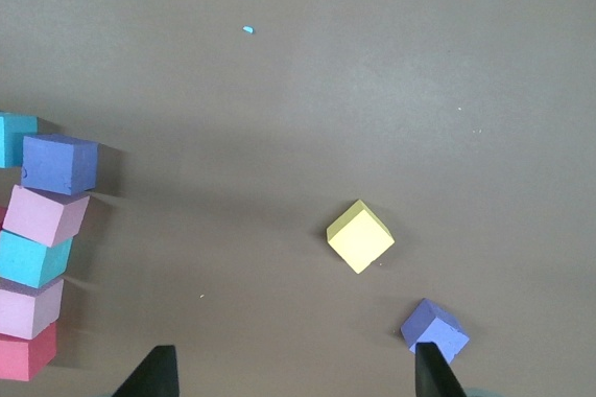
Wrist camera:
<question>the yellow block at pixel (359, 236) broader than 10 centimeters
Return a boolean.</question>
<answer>False</answer>
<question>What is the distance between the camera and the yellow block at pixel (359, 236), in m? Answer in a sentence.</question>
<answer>The yellow block at pixel (359, 236) sits 0.502 meters from the camera.</answer>
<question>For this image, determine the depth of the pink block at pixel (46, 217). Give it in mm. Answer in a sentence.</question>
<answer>In this image, the depth of the pink block at pixel (46, 217) is roughly 491 millimeters.</answer>
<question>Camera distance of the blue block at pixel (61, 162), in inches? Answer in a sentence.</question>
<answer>In this image, the depth of the blue block at pixel (61, 162) is roughly 18.8 inches.</answer>
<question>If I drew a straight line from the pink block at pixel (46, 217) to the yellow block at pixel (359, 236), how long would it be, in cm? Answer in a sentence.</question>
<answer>The vector from the pink block at pixel (46, 217) to the yellow block at pixel (359, 236) has a length of 38.5 centimeters.</answer>
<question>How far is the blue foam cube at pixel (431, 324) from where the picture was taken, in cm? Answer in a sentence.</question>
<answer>In this image, the depth of the blue foam cube at pixel (431, 324) is roughly 52.9 centimeters.</answer>
